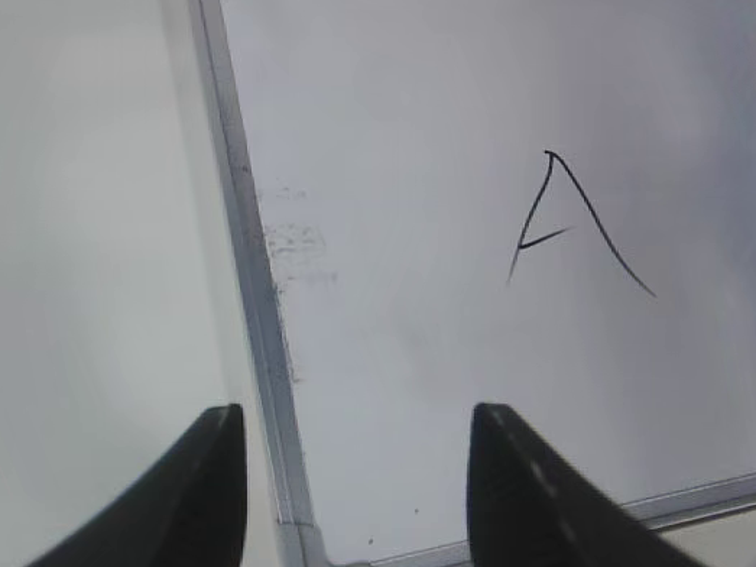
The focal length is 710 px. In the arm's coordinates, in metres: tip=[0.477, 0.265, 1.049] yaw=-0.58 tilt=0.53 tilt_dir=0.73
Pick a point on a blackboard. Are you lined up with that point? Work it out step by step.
Blackboard: at (432, 90)
Where the gripper would land: (281, 404)
Error right in the picture ≈ 0.081 m
Error up in the picture ≈ 0.170 m
Picture right, in the arm's axes = (cos(yaw), sin(yaw)) = (cos(-0.58), sin(-0.58)) = (0.836, -0.548)
Picture up, in the arm's axes = (-sin(yaw), cos(yaw)) = (0.548, 0.836)
Move = error right × picture right + error up × picture up = 0.081 × (0.836, -0.548) + 0.170 × (0.548, 0.836) = (0.161, 0.098) m
Goal = tip + move = (0.477, 0.265) + (0.161, 0.098) = (0.638, 0.363) m
Distance to move = √(0.161² + 0.098²) = 0.188 m
Lined up (within 0.02 m)? 0.188 ≥ 0.02, so no
